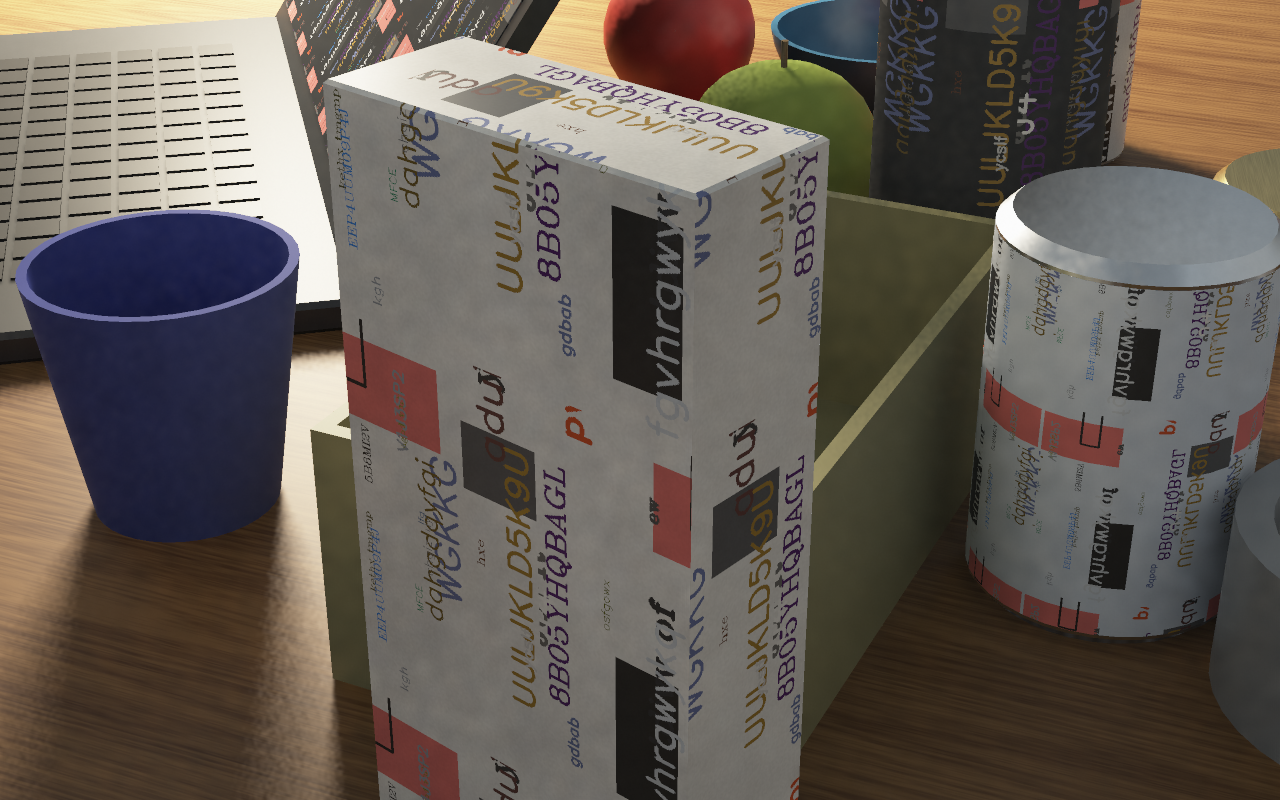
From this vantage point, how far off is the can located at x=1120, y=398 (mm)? Around 479 millimetres
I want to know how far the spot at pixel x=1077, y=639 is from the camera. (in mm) Around 518 millimetres
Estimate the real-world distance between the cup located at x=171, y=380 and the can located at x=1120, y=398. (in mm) Around 251 millimetres
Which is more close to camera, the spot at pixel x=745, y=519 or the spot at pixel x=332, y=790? The spot at pixel x=745, y=519
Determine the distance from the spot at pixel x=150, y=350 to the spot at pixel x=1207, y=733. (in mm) Around 292 millimetres
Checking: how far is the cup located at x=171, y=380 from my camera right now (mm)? Around 528 millimetres
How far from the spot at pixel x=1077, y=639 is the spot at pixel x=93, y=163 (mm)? Around 471 millimetres
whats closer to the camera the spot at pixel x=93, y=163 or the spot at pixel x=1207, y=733 The spot at pixel x=1207, y=733
